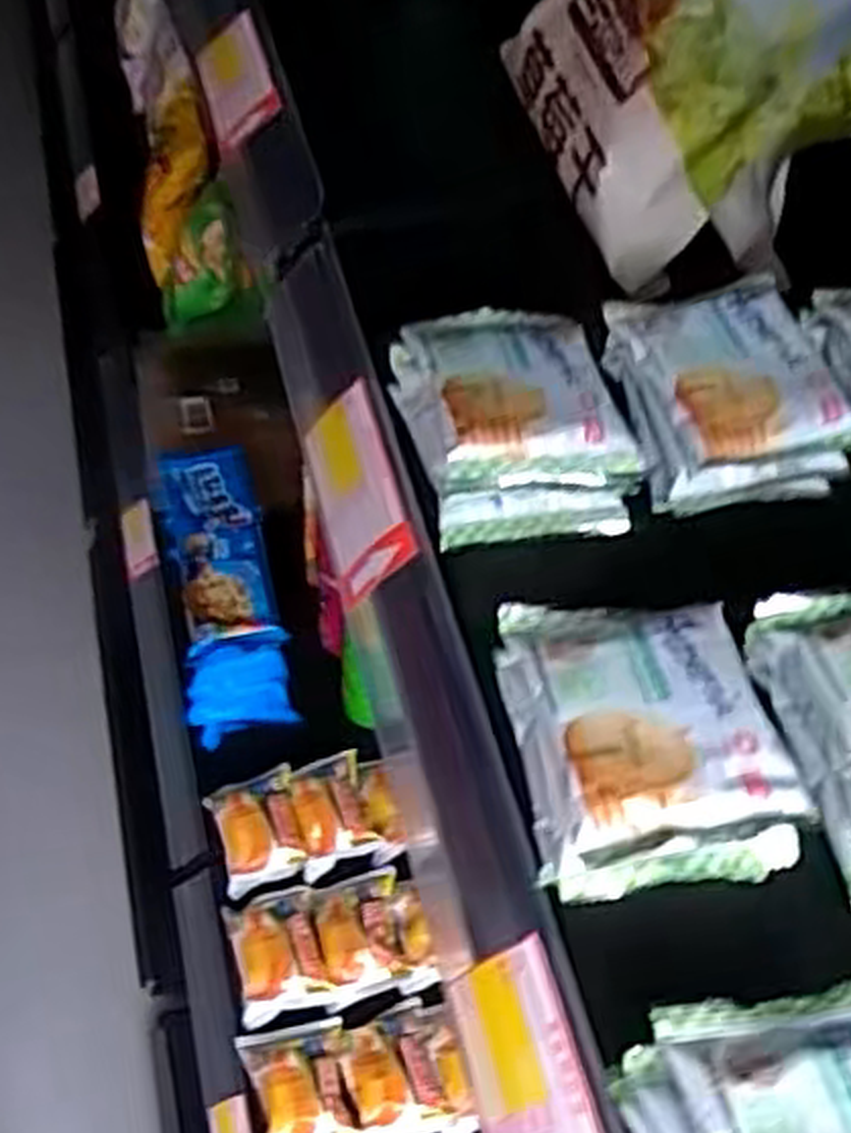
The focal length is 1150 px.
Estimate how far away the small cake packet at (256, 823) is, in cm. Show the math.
Opposite edges: (246, 782), (274, 884)
Real span ≈ 9.0 cm
Span in the image = sqrt((274 - 246)^2 + (884 - 782)^2) = 106 px
Distance = focal length * real span / span in the image = 1150 * 9.0 / 106 = 97.6 cm
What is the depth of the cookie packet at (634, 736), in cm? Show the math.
Opposite edges: (521, 762), (794, 762)
Real span ≈ 8.2 cm
Span in the image = 794 - 521 = 273 px
Distance = focal length * real span / span in the image = 1150 * 8.2 / 273 = 34.5 cm
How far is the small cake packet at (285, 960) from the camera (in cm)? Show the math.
Opposite edges: (263, 899), (291, 1009)
Real span ≈ 9.1 cm
Span in the image = sqrt((291 - 263)^2 + (1009 - 899)^2) = 114 px
Distance = focal length * real span / span in the image = 1150 * 9.1 / 114 = 91.8 cm
